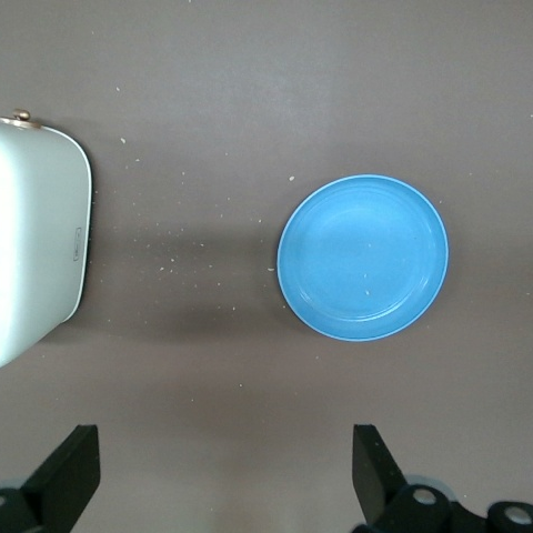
Question: Set the gripper width for the blue plate at pixel (363, 259): how wide is it?
[A] 95.1 cm [B] 56.5 cm [C] 20.0 cm [D] 33.6 cm
Answer: C

Question: How far are the blue plate at pixel (363, 259) and the toaster at pixel (18, 245) from each other?
[A] 36.5 cm [B] 74.0 cm
Answer: A

